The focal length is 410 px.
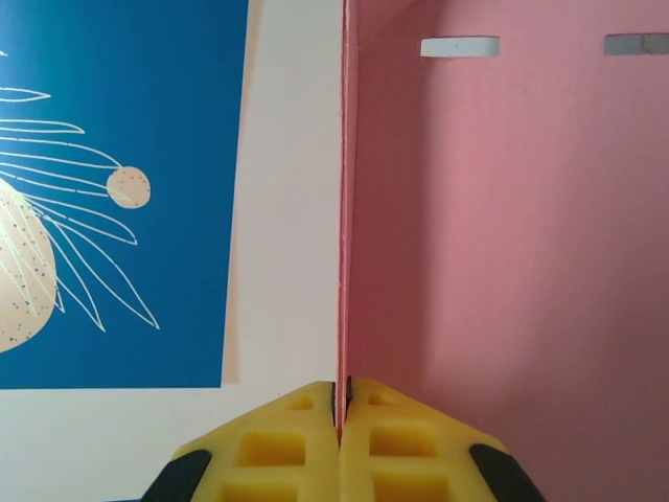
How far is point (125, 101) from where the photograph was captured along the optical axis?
0.339 meters

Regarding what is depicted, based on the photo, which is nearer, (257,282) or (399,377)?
(399,377)

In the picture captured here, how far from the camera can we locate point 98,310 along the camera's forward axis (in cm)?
37.0

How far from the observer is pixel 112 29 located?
326 millimetres

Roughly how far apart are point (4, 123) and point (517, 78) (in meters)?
0.382

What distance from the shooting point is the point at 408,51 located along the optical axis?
0.406 ft

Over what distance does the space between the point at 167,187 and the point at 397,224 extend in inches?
11.56

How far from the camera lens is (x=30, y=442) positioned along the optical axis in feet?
1.261

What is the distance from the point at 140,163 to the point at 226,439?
33.6 centimetres

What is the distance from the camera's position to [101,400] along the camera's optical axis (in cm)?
38.9

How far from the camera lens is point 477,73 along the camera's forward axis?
12.0 centimetres

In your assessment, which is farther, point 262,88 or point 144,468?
point 144,468

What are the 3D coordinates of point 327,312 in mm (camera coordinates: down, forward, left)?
(62, 412, 7)

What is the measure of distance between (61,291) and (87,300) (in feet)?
0.074

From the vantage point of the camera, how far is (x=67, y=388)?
380 mm

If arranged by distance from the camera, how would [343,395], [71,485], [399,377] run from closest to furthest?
[343,395] < [399,377] < [71,485]

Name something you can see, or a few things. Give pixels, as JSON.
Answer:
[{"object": "salmon-pink thin-card paper box", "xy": [502, 261]}]

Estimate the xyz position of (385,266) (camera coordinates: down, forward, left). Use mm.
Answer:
(5, 121, -15)
